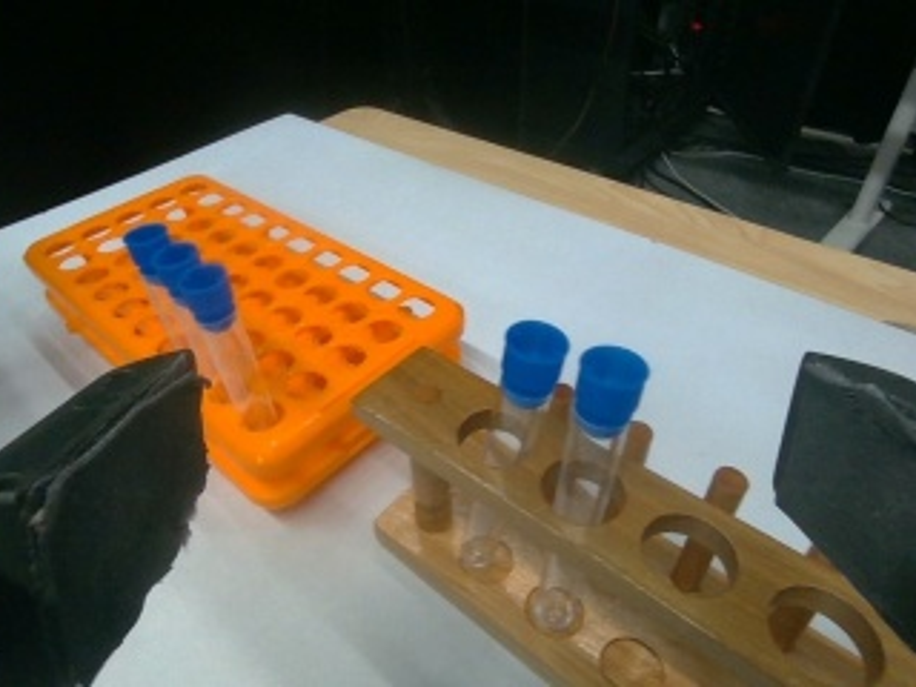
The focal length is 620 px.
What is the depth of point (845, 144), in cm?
186.4
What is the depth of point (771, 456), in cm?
27.6
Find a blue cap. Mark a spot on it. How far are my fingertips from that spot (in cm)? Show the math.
Where the fingertips would meet: pixel (474, 379), depth ≈ 11.2 cm
Blue cap: pixel (539, 344), depth ≈ 15.5 cm
Forward = object depth − fingertip depth = 15.5 − 11.2 = 4.3 cm
Right of the fingertips ≈ 2.0 cm
Down from the fingertips ≈ -0.6 cm
Distance = √(forward² + right² + down²) = √(4.3² + 2.0² + (-0.6)²) = 4.8 cm
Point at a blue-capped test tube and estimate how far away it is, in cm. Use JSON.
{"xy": [614, 370], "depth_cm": 14.6}
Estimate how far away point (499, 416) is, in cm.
17.2
